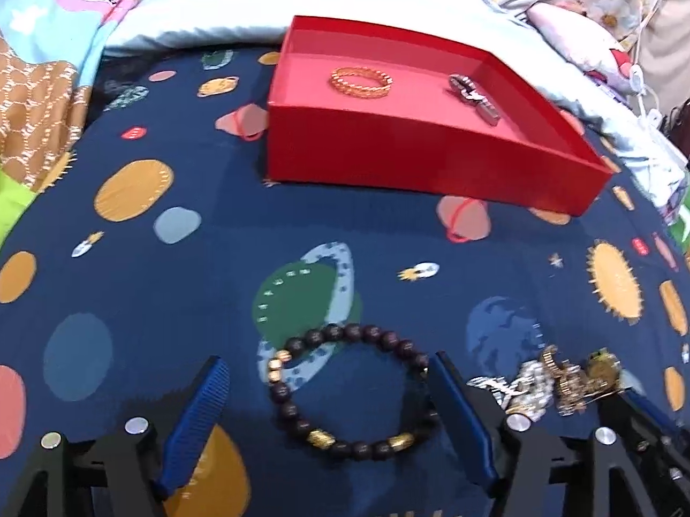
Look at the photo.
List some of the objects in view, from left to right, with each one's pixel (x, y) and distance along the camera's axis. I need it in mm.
- dark beaded bracelet: [289, 414], 112 mm
- gold bracelet: [336, 80], 258 mm
- red box: [420, 137], 156 mm
- gold bracelet: [577, 387], 124 mm

